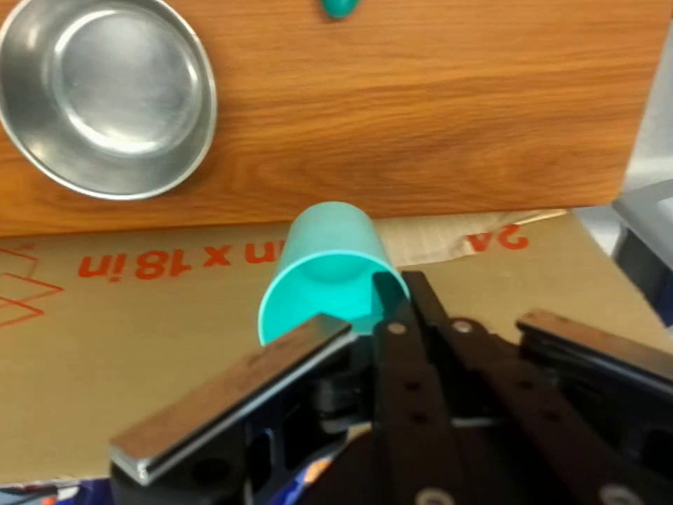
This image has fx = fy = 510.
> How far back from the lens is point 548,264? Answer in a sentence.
Point 548,264 sits 33.6 cm from the camera.
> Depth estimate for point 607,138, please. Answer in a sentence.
From where the picture was taken, point 607,138 is about 36.9 cm away.
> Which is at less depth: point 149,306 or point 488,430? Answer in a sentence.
Between point 488,430 and point 149,306, the nearer to the camera turns out to be point 488,430.
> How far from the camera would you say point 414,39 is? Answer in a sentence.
The depth of point 414,39 is 32.5 cm.
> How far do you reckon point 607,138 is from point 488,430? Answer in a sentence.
A straight line from point 607,138 to point 488,430 would be 33.3 cm long.
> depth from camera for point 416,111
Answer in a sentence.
The z-distance from the camera to point 416,111 is 34.6 cm.
